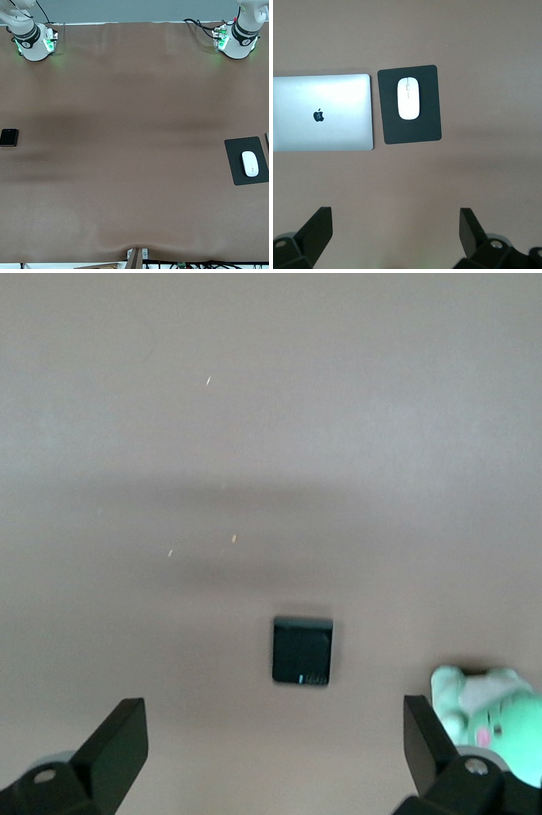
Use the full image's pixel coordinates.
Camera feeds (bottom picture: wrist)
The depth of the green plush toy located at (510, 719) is 36.1 cm.
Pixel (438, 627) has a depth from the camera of 50.7 cm.
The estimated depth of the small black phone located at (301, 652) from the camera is 52.6 cm.
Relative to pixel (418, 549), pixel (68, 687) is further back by 9.7 cm.
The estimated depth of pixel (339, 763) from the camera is 55.7 cm.
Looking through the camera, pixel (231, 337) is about 48.4 cm away.
